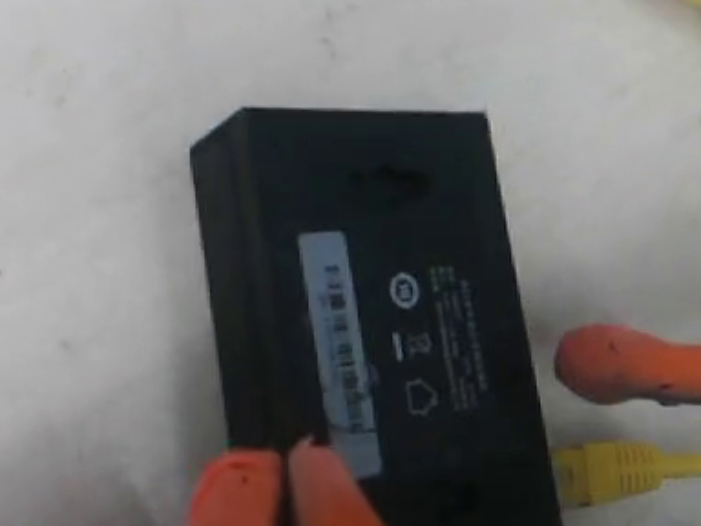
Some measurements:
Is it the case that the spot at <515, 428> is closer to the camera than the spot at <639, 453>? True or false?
True.

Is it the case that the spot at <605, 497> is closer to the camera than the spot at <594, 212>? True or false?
True.

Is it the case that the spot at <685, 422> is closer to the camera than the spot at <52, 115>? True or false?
False.

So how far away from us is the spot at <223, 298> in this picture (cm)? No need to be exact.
Around 15 cm.

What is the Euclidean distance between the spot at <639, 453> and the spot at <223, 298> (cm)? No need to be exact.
Around 9 cm.

